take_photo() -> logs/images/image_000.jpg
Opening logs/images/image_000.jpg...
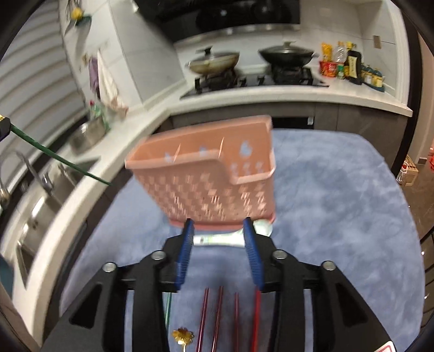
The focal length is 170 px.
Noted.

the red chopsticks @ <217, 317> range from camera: 6 inches
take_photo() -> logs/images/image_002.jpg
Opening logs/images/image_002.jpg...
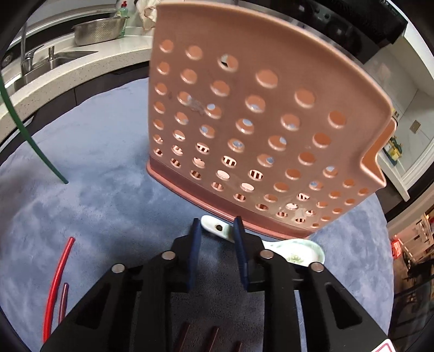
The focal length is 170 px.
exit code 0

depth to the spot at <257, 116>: 3 inches
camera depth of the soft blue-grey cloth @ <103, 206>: 5 inches
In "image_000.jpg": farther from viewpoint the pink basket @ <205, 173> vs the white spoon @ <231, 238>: The white spoon
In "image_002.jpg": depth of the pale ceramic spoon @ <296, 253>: 5 inches
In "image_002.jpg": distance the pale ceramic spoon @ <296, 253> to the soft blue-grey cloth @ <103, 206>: 7 inches
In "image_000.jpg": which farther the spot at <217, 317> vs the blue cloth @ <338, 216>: The blue cloth @ <338, 216>
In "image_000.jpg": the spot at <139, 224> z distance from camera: 12 inches
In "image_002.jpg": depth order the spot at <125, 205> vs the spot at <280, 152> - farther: The spot at <125, 205>
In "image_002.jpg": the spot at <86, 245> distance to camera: 4 inches
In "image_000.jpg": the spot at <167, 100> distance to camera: 34 inches
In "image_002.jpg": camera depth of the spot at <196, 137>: 4 inches
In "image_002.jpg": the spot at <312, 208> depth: 4 inches
